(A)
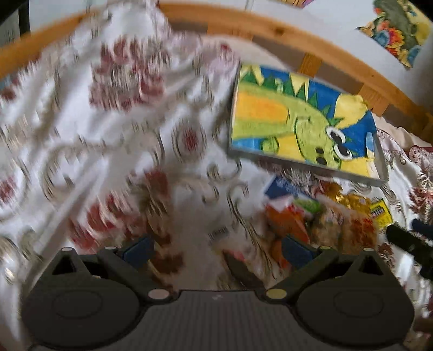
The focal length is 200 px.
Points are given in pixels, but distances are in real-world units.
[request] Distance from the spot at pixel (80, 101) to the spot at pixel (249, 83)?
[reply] Approximately 345 mm.
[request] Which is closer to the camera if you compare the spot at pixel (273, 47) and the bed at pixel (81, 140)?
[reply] The bed at pixel (81, 140).
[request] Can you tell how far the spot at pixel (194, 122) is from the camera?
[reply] Approximately 305 mm.
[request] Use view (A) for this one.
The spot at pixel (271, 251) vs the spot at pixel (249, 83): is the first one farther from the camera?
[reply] No.
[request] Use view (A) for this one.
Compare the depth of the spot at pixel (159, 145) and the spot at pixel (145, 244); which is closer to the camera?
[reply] The spot at pixel (145, 244).
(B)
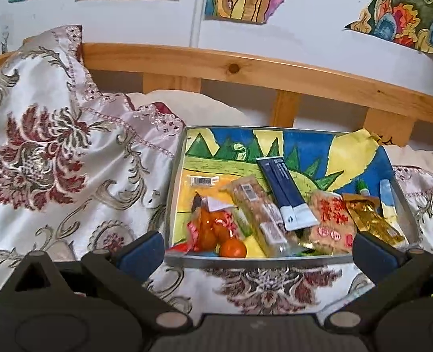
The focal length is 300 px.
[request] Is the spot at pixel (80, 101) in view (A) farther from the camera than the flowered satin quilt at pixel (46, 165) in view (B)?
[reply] No.
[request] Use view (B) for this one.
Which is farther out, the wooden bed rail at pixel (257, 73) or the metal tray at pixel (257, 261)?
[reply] The wooden bed rail.
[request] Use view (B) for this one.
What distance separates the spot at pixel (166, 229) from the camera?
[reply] Approximately 381 mm.
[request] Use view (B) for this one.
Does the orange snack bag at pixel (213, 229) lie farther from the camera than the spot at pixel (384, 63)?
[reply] No.
